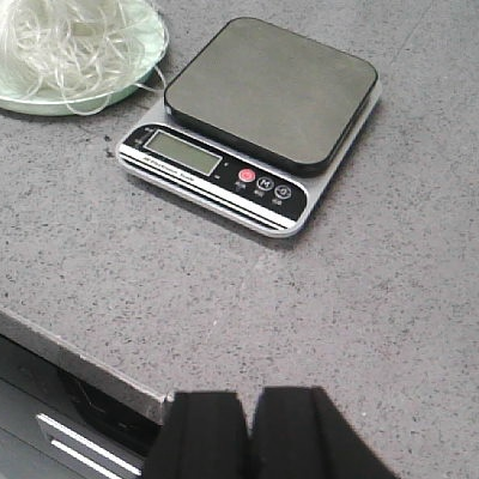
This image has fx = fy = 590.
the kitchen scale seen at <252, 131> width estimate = 143 mm
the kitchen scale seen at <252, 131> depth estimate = 436 mm
